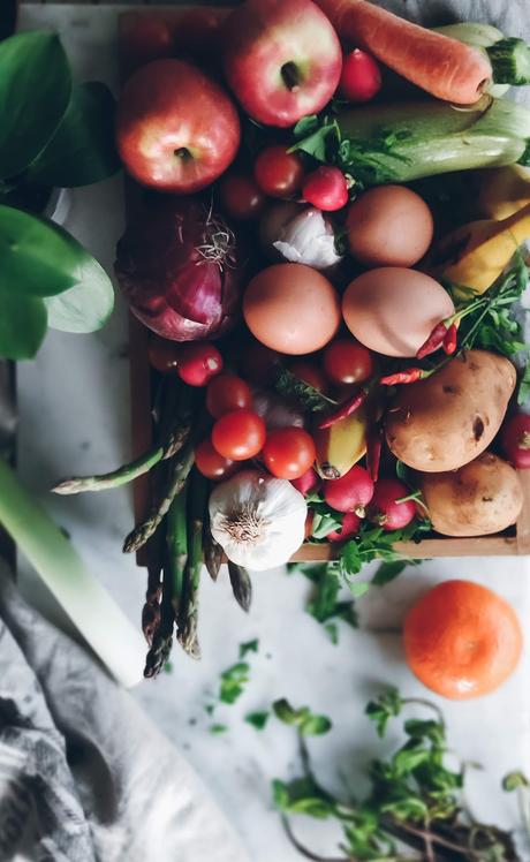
Looking through the camera, the surface at column 184, row 176 is about six hundred eighty-four millimetres away.
From the lens, the orange fruit at column 462, row 640 is about seven hundred sixty-seven millimetres away.
Along the camera's viewing axis, the cherry tomato at column 239, row 435 is six hundred seventy-four millimetres out.
The z-distance from the camera to the brown egg at column 394, row 309 is six hundred fifty-three millimetres.
The straight-line distance between the red apple at column 175, row 127 and the brown egg at column 394, row 309 is one hundred forty-three millimetres.
The vector from the cherry tomato at column 239, row 435 to the orange fruit at column 462, row 640 has a length of one hundred ninety-nine millimetres.
From the lens, the red onion at column 181, row 270 is about six hundred seventy-seven millimetres away.
